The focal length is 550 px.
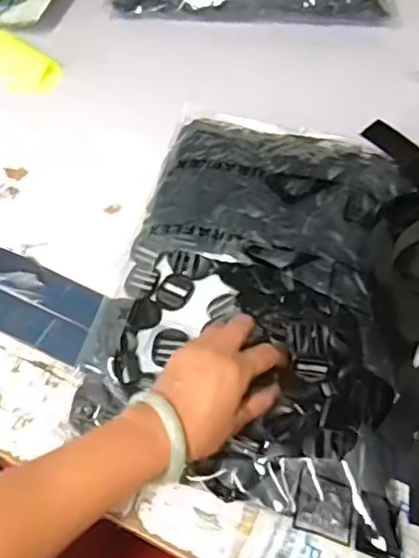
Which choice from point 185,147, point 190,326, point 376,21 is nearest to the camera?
point 190,326

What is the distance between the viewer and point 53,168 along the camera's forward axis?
63.7 centimetres

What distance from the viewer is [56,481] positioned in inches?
14.31

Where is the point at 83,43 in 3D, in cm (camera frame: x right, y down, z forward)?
(-17.4, -32.6, 73.5)

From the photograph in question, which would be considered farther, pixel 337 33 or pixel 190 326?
pixel 337 33

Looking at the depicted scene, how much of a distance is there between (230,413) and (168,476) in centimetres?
6.6

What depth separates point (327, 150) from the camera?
1.924 ft

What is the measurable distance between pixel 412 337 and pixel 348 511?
0.497ft

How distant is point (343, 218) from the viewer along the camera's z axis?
542 millimetres

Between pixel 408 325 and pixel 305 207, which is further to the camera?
pixel 305 207

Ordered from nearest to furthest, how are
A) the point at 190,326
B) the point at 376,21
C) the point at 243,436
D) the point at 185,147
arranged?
the point at 243,436, the point at 190,326, the point at 185,147, the point at 376,21

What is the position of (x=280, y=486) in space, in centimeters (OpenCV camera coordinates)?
(5.4, 16.0, 44.8)

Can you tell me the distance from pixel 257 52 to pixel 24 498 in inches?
24.62

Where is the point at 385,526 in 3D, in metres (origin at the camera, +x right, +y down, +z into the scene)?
(0.126, 0.176, 0.421)

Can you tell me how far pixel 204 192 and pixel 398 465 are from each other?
303mm

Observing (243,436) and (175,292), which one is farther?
(175,292)

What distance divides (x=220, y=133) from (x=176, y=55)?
209 mm

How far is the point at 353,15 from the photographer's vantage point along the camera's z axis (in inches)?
28.50

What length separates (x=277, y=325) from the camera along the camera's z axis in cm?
51.8

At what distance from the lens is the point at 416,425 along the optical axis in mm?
470

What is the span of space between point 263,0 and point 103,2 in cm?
22.8

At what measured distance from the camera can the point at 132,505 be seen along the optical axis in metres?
0.457

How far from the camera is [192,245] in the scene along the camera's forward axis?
54.6cm
